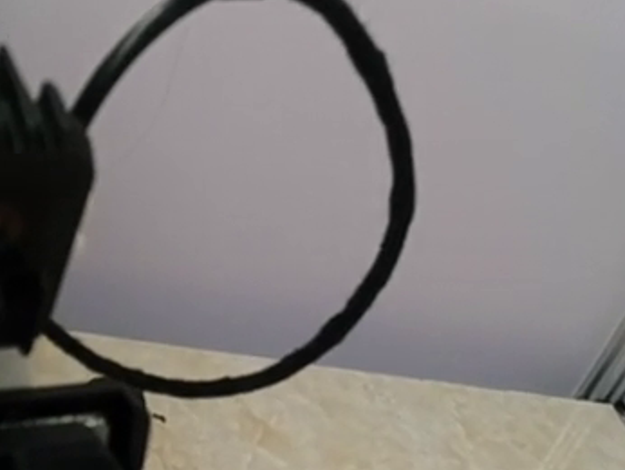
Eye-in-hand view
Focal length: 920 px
| distance camera to point (33, 469) | 16.7 centimeters |
| distance camera to point (64, 416) | 19.7 centimeters |
| distance camera to point (546, 118) | 75.5 centimeters |
| distance camera to point (365, 449) | 68.5 centimeters |
